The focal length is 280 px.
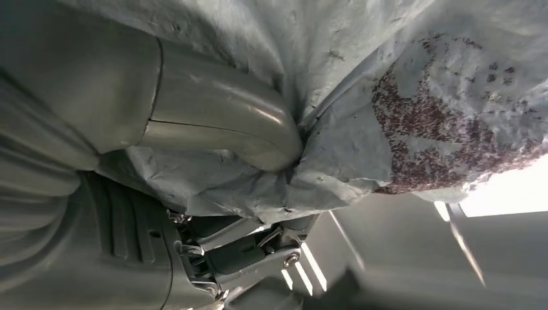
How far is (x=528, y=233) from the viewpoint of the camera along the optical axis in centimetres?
161.5

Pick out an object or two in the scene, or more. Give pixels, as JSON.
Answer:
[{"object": "grey parcel", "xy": [401, 96]}]

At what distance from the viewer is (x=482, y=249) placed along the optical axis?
5.973ft

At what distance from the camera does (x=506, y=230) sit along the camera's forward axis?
1.688m

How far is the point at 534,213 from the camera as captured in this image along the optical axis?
1.583m
